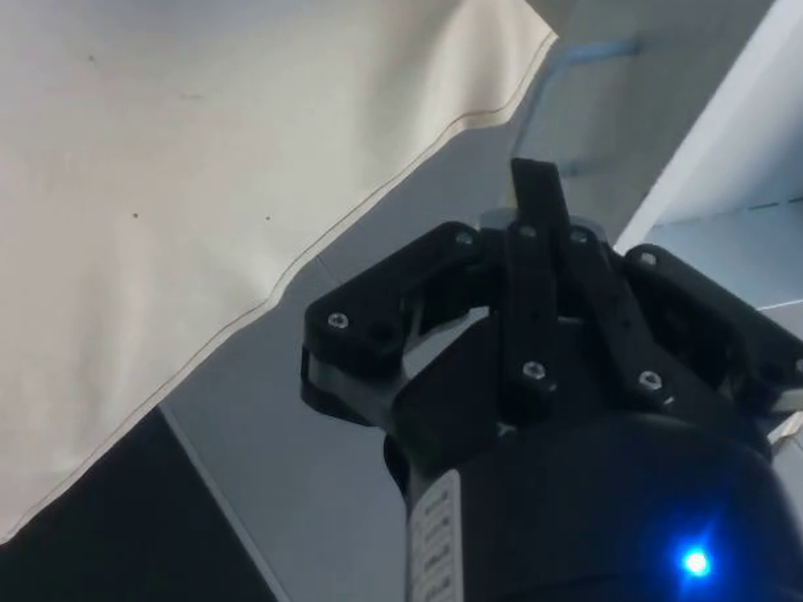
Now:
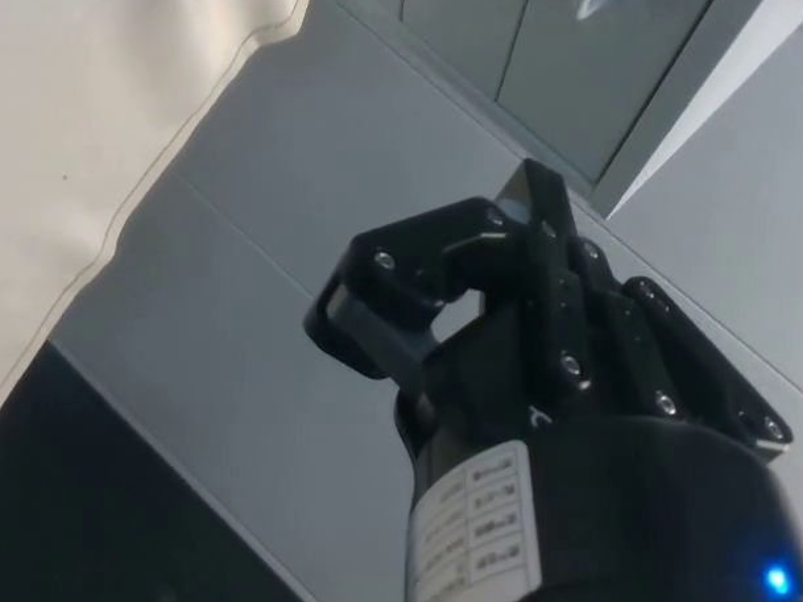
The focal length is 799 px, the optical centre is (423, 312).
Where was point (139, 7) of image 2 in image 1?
[387, 70]
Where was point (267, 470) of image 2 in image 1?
[331, 554]
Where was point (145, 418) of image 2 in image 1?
[220, 475]
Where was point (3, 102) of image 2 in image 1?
[248, 134]
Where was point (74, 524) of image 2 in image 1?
[138, 570]
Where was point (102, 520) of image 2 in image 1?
[165, 572]
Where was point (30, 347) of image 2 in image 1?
[176, 377]
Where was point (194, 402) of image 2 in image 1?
[273, 468]
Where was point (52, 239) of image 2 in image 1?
[234, 275]
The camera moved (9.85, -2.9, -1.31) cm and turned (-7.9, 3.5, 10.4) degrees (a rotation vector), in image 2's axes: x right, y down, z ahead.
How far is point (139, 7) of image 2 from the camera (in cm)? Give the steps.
In image 1: (387, 70)
Lens distortion: small
With the camera's turn undone = (387, 70) rotated by (7.9, -3.5, -10.4) degrees = (279, -42)
Disparity in x = 279 − 139 = 140 px
Pixels from centre = 279 − 423 = -144 px
Depth = (focal length × move right − pixels from centre × move ahead) / disparity = (799 × 9.85 − (-144) × (-1.31)) / 140 = (7870.15 − 188.64) / 140 = 7681.51 / 140 = 54.9 cm
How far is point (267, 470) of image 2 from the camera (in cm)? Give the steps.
In image 1: (331, 554)
Lens distortion: small
With the camera's turn undone = (331, 554) rotated by (7.9, -3.5, -10.4) degrees = (320, 456)
Disparity in x = 320 − 267 = 53 px
Pixels from centre = 320 − 423 = -103 px
Depth = (focal length × move right − pixels from centre × move ahead) / disparity = (799 × 9.85 − (-103) × (-1.31)) / 53 = (7870.15 − 134.93) / 53 = 7735.22 / 53 = 145.9 cm
